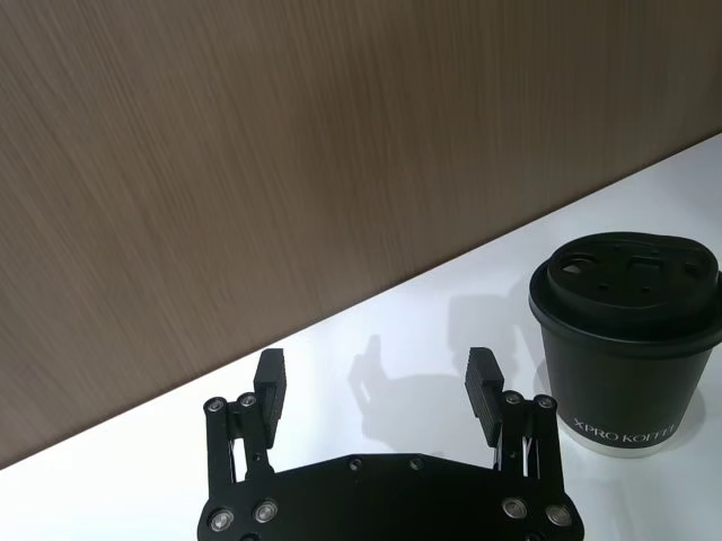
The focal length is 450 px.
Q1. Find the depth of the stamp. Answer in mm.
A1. There isn't a stamp in this view.

Q2. Tell me how far into the scene point <662, 188> sits, measured from the camera. Answer in mm.
A2. ~492 mm

Q3. Where in the image do you see the cup, and how far from the camera (in mm)?
A3. <626, 339>, 188 mm

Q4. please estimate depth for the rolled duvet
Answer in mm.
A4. I can't tell, because I don't see any rolled duvet.

